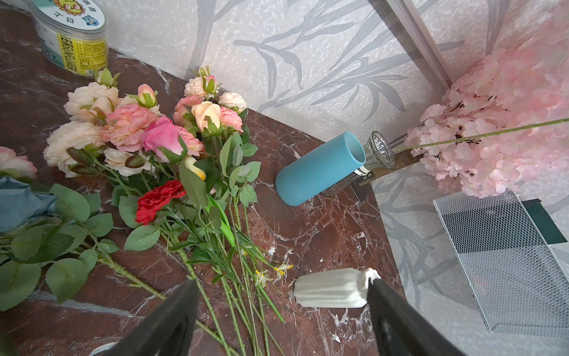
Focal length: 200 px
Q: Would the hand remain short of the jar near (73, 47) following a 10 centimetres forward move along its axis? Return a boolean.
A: True
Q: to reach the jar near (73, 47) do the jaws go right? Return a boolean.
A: False
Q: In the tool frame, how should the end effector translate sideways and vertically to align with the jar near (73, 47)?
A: Left by 31.9 centimetres, up by 11.7 centimetres
